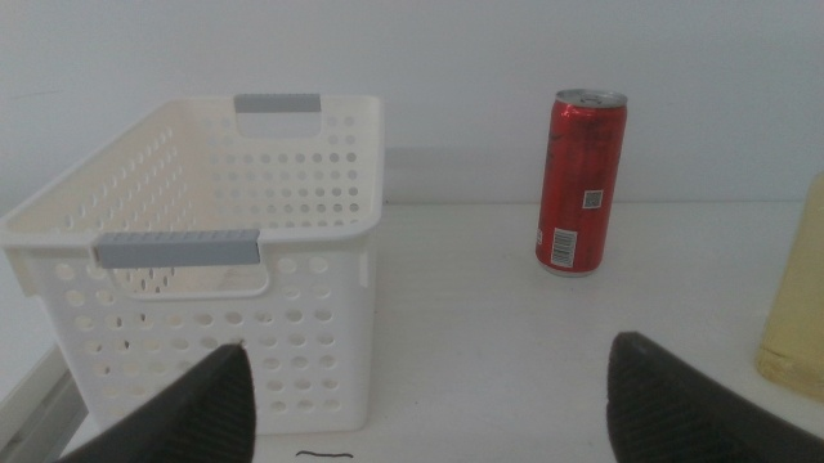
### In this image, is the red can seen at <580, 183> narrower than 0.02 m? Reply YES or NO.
NO

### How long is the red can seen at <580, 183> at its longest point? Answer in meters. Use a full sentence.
The object referred to as the red can seen at <580, 183> is roughly 0.151 m long.

